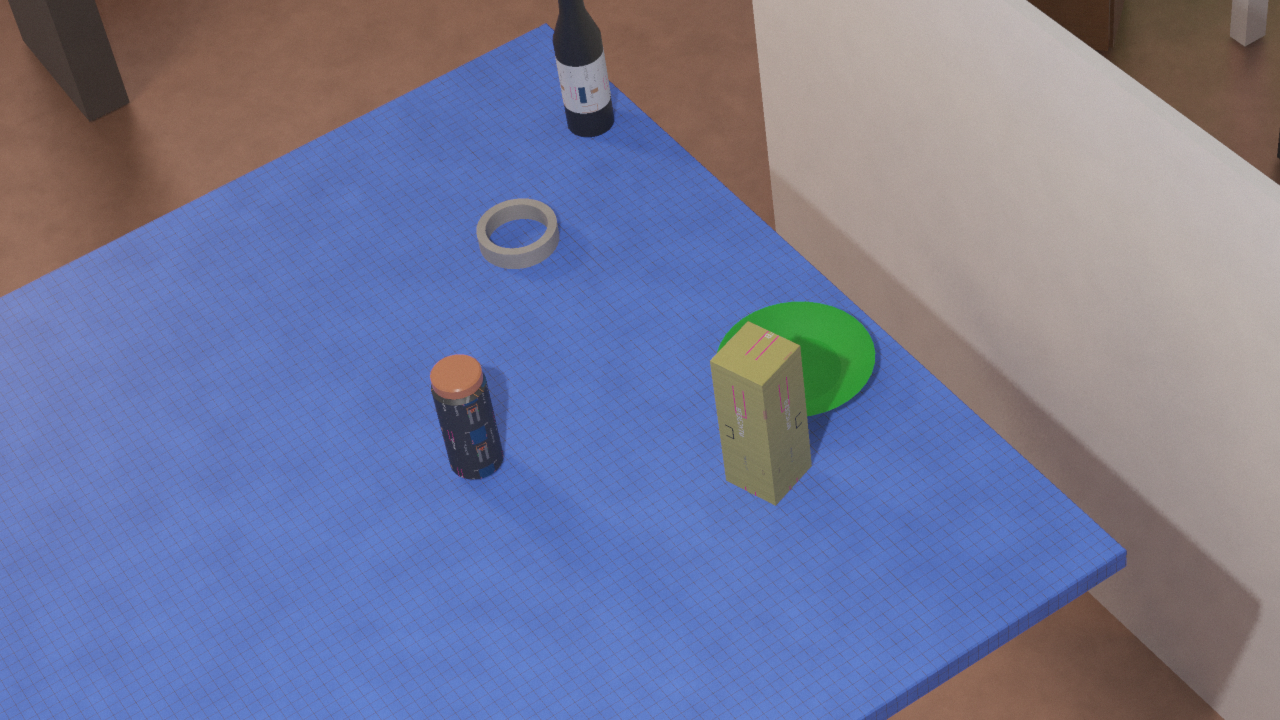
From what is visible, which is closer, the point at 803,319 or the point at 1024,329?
the point at 803,319

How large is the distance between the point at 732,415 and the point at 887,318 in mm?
1059

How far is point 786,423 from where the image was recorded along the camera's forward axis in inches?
102.80

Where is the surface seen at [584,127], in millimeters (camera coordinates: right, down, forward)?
(-69, -290, 3106)

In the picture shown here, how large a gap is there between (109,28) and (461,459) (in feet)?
7.233

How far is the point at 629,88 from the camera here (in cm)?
435.1

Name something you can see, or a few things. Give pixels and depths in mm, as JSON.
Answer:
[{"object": "box", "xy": [761, 412], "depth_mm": 2566}]

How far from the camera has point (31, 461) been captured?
2841 mm

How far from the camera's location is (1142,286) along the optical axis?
9.701 ft

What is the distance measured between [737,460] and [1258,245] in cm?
61.5

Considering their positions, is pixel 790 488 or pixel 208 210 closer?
pixel 790 488

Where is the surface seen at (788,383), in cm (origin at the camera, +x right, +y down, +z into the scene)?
(15.4, 2.4, 257.8)

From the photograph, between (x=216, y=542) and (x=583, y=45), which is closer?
(x=216, y=542)

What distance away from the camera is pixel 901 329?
11.815ft

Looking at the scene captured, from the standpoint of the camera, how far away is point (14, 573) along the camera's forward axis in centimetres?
272.7

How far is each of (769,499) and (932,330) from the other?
2.981ft

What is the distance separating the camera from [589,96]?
3.070 meters

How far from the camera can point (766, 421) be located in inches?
101.26
